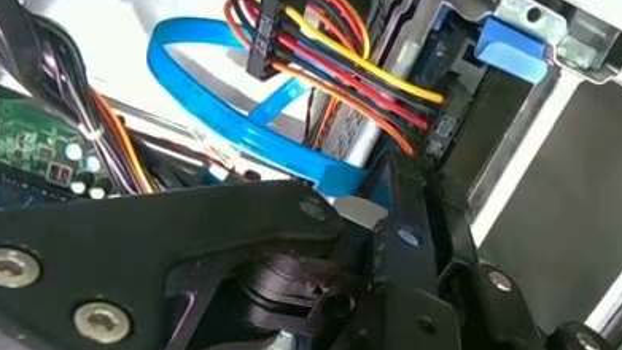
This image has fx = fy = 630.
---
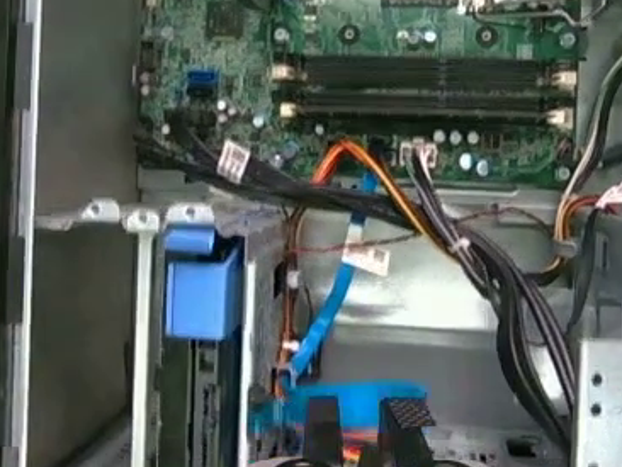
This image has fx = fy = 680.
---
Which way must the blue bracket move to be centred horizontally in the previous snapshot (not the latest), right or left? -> left
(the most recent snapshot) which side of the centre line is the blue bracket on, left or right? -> left
